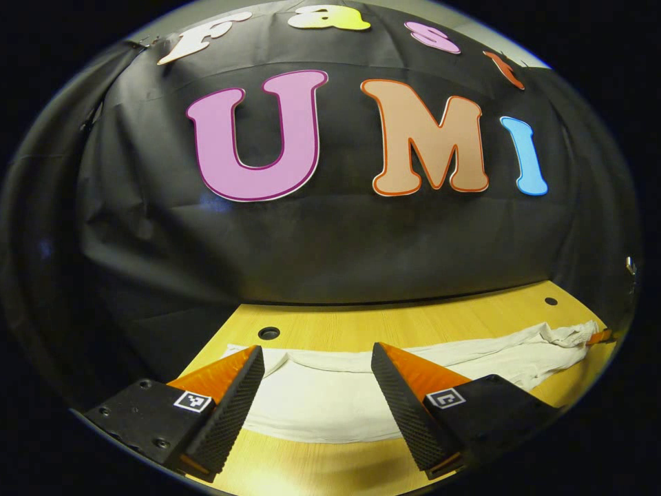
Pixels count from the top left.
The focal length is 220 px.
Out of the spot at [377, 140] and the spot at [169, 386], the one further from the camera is the spot at [377, 140].
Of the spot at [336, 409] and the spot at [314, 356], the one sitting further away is the spot at [314, 356].
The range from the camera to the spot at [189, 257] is 18.5 inches.
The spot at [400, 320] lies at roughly 18.8 inches from the camera.
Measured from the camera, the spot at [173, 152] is 14.0 inches away.
